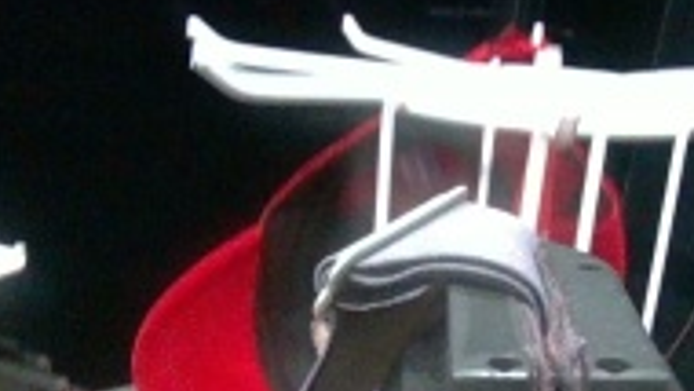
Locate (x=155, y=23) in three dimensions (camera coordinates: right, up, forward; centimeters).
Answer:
(-26.1, 23.5, 117.3)

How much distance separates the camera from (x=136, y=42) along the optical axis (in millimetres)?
1165

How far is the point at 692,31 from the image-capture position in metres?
1.463

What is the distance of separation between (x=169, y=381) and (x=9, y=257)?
105 millimetres

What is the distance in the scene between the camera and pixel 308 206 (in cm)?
39.8

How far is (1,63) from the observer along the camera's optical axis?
1.082 m

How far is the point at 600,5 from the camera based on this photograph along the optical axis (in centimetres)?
156.4

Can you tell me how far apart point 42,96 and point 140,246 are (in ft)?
0.848

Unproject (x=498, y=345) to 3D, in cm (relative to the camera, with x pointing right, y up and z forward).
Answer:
(1.7, -1.6, 8.5)

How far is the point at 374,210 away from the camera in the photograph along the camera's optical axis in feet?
1.292

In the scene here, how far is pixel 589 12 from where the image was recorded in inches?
62.38

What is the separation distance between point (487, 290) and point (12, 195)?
1126 mm

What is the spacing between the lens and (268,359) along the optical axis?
1.379 ft

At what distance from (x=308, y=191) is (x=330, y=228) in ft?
0.072

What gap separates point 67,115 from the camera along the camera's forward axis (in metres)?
1.138

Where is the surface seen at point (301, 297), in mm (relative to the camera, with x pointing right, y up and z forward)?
(-23, -54, 419)
